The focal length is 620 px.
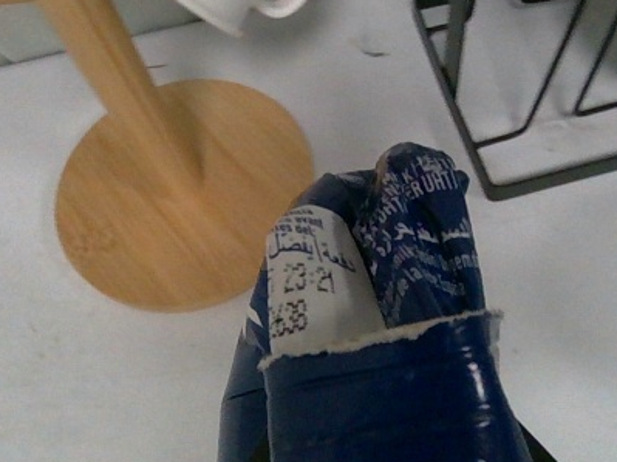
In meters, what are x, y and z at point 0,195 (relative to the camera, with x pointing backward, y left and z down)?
(-0.325, 0.162, -0.019)

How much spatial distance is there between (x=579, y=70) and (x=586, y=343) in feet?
0.475

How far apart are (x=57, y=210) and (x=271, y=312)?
26.1cm

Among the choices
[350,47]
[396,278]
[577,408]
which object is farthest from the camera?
[350,47]

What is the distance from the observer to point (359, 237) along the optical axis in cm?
7.4

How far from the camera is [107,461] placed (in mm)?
257

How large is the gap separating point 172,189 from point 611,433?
20.9cm

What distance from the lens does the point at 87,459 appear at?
10.17 inches

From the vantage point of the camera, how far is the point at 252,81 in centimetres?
33.7

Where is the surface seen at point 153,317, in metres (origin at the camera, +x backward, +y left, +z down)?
(-0.284, 0.071, 0.039)

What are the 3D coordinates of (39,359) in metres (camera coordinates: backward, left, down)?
(-0.281, 0.122, 0.058)

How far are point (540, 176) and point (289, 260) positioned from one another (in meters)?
0.246

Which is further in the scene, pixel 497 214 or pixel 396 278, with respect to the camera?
pixel 497 214

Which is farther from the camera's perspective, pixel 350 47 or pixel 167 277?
pixel 350 47

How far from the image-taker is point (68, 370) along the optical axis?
277mm

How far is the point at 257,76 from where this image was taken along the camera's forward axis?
0.338 m

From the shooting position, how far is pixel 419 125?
0.313 m

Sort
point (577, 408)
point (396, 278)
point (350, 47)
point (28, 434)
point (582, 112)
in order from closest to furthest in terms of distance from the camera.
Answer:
point (396, 278)
point (577, 408)
point (28, 434)
point (582, 112)
point (350, 47)

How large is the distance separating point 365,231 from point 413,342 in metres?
0.022

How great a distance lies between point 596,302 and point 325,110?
0.525 feet

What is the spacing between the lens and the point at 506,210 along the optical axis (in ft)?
0.943

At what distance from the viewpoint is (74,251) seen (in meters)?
0.290

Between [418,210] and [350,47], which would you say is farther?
[350,47]
